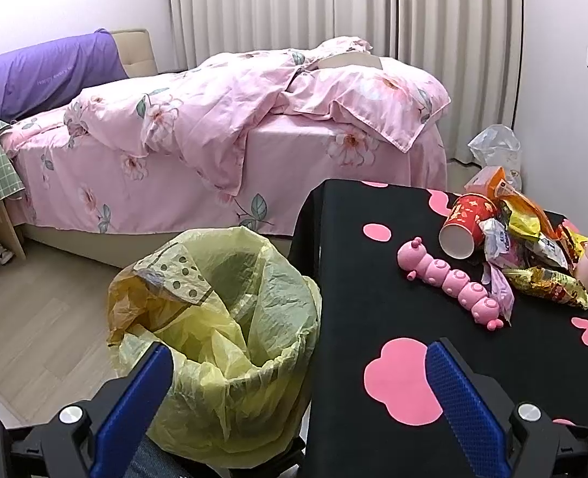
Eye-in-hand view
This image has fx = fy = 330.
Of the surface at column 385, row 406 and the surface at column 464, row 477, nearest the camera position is the surface at column 464, row 477.
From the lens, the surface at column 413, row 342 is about 11.1 inches away.
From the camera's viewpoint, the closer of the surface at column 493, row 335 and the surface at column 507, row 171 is the surface at column 493, row 335.
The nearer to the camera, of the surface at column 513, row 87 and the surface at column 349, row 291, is the surface at column 349, row 291.
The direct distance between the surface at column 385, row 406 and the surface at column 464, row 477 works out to 3.4 inches.
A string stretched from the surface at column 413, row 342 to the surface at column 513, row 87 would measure 94.0 inches.
